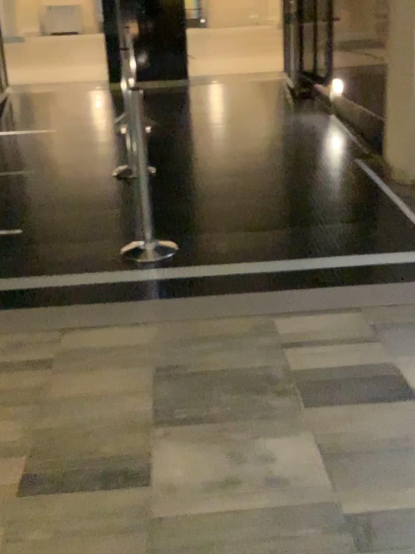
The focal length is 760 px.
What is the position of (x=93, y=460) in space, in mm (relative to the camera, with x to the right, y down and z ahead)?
(-404, 650, 2711)

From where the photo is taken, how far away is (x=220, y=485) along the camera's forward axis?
100 inches

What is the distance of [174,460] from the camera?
2691 mm

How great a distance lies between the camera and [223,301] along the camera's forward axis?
13.1 feet

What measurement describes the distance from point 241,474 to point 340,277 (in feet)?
6.05

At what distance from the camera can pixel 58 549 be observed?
2.28 metres

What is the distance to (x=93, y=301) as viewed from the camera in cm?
410

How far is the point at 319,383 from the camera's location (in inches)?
125

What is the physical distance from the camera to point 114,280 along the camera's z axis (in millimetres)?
4302

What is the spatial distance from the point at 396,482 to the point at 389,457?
0.14 metres

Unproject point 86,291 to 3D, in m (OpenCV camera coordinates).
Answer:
(-0.67, 0.08, 4.21)

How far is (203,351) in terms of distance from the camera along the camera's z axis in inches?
138

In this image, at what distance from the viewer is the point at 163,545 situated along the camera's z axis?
2281 millimetres

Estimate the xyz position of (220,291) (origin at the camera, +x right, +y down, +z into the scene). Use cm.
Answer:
(7, 8, 414)
